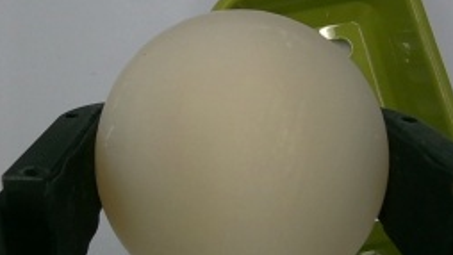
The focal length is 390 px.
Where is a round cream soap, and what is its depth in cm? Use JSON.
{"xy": [241, 141], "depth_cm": 7.2}
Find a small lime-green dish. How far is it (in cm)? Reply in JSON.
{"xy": [355, 0], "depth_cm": 18.3}
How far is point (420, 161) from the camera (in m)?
0.073
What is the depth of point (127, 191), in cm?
7.8
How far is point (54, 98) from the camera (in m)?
0.205
